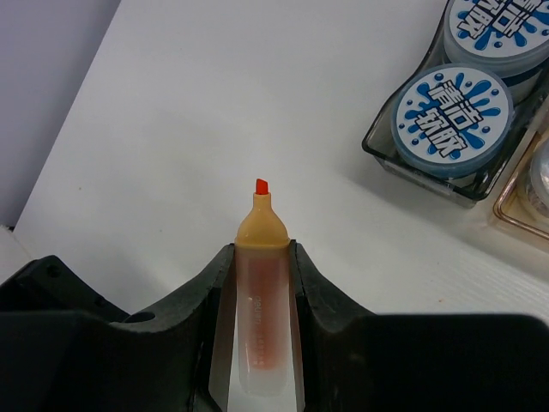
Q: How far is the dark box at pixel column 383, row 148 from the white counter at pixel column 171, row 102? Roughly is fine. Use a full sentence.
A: The segment joining the dark box at pixel column 383, row 148 and the white counter at pixel column 171, row 102 has a length of 275 mm.
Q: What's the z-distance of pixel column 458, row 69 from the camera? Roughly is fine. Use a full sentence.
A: The distance from the camera to pixel column 458, row 69 is 195 mm.
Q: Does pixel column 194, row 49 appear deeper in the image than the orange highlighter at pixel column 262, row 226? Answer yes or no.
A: yes
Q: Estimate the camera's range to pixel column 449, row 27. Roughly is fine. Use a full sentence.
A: In this image, the depth of pixel column 449, row 27 is roughly 202 mm.
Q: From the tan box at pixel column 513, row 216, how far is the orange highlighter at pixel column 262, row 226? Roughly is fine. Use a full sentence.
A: The actual distance between the tan box at pixel column 513, row 216 and the orange highlighter at pixel column 262, row 226 is close to 194 mm.
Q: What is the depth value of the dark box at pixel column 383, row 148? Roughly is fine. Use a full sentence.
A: The camera sees the dark box at pixel column 383, row 148 at a depth of 219 mm.
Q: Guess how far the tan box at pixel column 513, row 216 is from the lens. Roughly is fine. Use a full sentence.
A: The range from the camera to the tan box at pixel column 513, row 216 is 231 mm.
